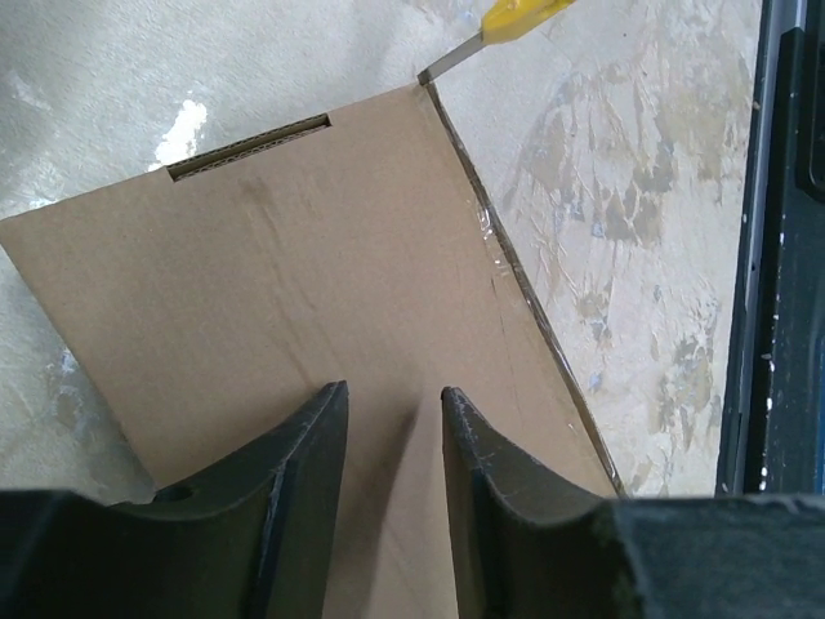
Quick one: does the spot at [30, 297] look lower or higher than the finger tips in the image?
Higher.

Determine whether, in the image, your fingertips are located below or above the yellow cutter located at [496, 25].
Below.

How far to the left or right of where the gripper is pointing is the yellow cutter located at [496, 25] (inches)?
1.2 in to the right.

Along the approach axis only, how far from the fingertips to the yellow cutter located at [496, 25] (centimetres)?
7.1 cm.

